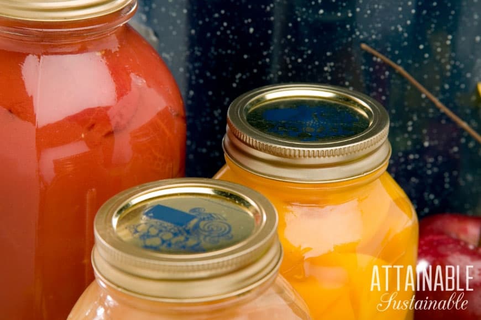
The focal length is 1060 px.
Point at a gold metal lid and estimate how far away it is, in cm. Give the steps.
Position in the image: (187, 239)
Edges: (95, 243), (276, 238)
Span in pixels = √((276 - 95)² + (243 - 238)²) = 181 px
Physical span ≈ 7.0 cm
Depth = focal length · physical span / span in pixels = 1060 · 7.0 / 181 = 41.0 cm
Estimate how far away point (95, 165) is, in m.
0.49
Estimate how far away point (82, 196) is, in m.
0.49
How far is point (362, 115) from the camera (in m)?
0.53
